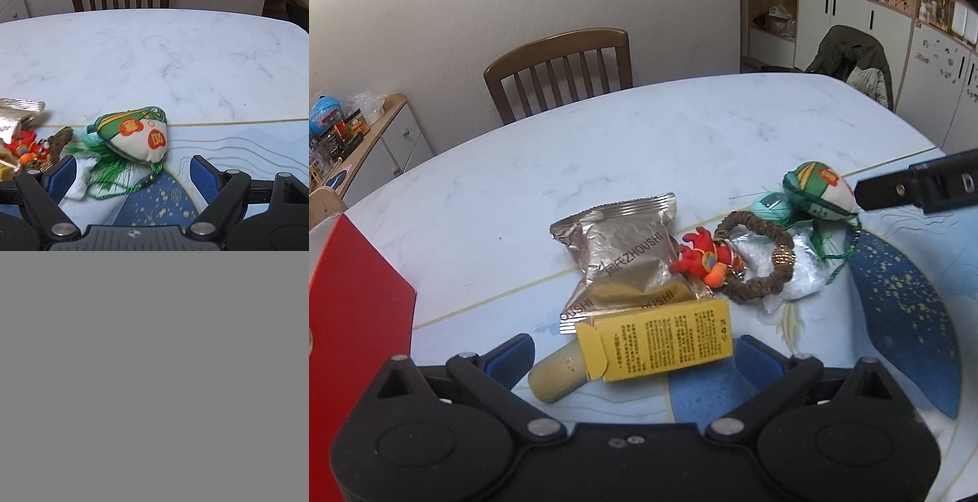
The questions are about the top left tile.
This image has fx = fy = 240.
Does the tasselled pouch seen at <136, 135> fall at a range of less than 10 cm from the camera?
(1) No (2) Yes
(1)
Depth order question: does the point at <28, 37> come after the point at <166, 108> going away from the camera?
(1) No (2) Yes
(2)
So how far away from us is the point at <220, 10> in this picture?
(1) 180.5 cm (2) 304.2 cm (3) 107.1 cm (4) 63.5 cm
(3)
Is the point at <98, 25> further away from the camera than the point at <254, 207>?
(1) No (2) Yes
(2)
depth of the point at <232, 108>
(1) 62.0 cm (2) 28.6 cm
(2)
